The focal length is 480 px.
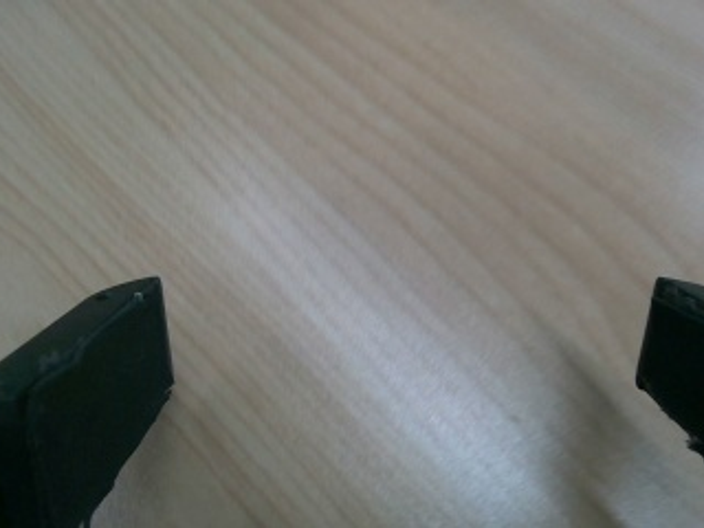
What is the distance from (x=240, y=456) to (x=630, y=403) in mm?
85

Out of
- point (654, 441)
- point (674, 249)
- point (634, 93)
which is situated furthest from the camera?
point (634, 93)

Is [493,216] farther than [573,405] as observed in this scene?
Yes

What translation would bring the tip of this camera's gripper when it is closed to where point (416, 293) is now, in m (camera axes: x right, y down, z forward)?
(0.005, 0.001, 0.004)

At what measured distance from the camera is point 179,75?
15.3 centimetres

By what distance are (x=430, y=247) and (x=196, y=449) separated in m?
0.071

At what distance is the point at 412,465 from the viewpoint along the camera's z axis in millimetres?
98

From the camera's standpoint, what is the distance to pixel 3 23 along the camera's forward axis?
16.6cm

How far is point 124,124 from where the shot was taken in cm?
14.3

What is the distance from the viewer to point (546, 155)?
0.137 metres

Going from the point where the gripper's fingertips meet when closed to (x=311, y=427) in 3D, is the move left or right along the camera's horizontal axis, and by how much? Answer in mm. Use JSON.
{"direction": "left", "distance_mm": 19}

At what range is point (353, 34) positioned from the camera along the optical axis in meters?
0.163

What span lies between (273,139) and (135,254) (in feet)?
0.164

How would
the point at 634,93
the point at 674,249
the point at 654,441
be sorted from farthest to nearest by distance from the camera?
1. the point at 634,93
2. the point at 674,249
3. the point at 654,441

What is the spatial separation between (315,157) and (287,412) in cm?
7.1

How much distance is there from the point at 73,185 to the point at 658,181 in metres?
0.163

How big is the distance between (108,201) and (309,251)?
0.187 ft

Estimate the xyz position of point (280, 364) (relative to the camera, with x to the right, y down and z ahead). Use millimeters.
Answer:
(-16, 23, 108)

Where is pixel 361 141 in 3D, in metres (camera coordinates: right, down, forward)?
(0.003, -0.036, 0.139)

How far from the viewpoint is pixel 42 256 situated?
4.79 inches

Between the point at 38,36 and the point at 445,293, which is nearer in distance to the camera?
the point at 445,293

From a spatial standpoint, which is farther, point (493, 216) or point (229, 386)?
point (493, 216)

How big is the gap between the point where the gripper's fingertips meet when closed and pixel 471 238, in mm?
27

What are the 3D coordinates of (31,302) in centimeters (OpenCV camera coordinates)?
(-7.7, 0.9, 11.6)

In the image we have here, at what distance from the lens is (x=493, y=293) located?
4.58 inches

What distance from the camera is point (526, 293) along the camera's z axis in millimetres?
116

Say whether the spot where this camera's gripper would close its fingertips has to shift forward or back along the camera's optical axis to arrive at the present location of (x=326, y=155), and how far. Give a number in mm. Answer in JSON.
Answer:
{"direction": "forward", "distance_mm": 25}
